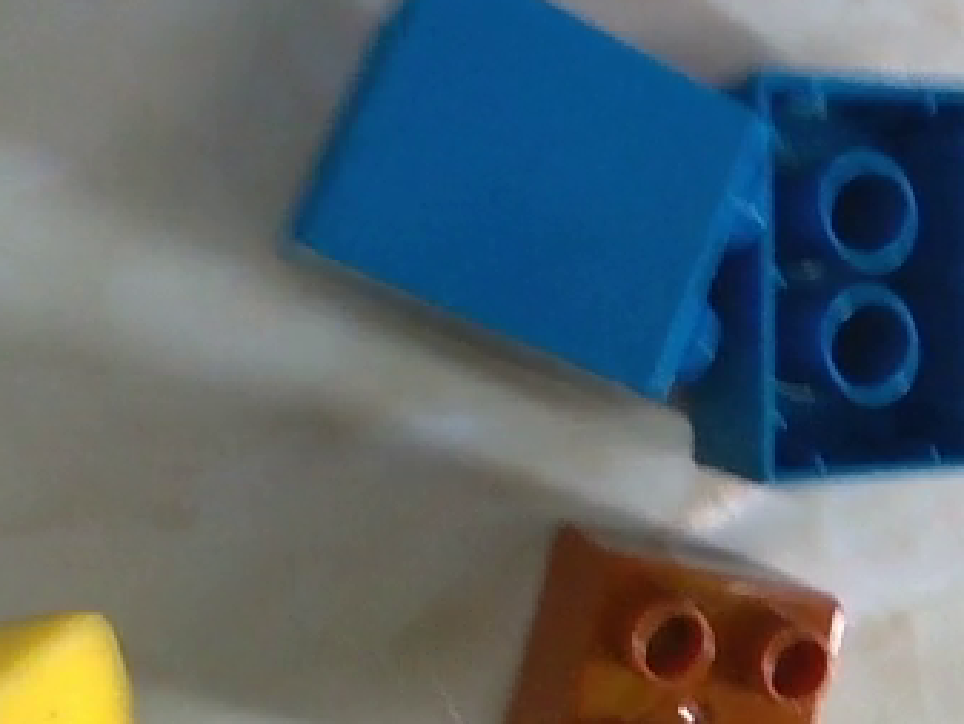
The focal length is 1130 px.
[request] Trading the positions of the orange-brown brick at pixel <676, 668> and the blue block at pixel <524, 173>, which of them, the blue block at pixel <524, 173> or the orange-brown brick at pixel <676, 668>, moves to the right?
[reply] the blue block
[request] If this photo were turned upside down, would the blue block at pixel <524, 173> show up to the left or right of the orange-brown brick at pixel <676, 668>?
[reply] right
